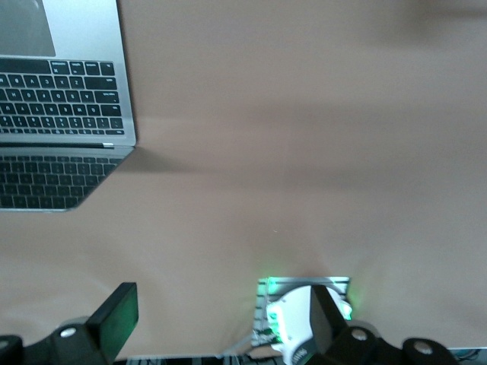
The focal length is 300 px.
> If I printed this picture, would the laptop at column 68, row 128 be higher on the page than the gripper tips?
Yes.
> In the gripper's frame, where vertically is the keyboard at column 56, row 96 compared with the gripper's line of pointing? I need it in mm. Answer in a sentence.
To bring the jaws onto the keyboard at column 56, row 96 vertically in the wrist view, the gripper should travel 150 millimetres up.
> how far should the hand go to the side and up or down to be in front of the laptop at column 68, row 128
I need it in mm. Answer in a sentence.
The alignment correction needed for the laptop at column 68, row 128 in the gripper's frame is 243 millimetres to the left and 108 millimetres up.
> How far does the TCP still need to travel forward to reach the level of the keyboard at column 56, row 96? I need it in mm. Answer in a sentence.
The keyboard at column 56, row 96 lies ahead of the gripper tips, along the gripper axis, by 259 millimetres.
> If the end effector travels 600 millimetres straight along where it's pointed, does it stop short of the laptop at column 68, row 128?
no
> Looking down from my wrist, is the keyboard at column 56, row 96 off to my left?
yes
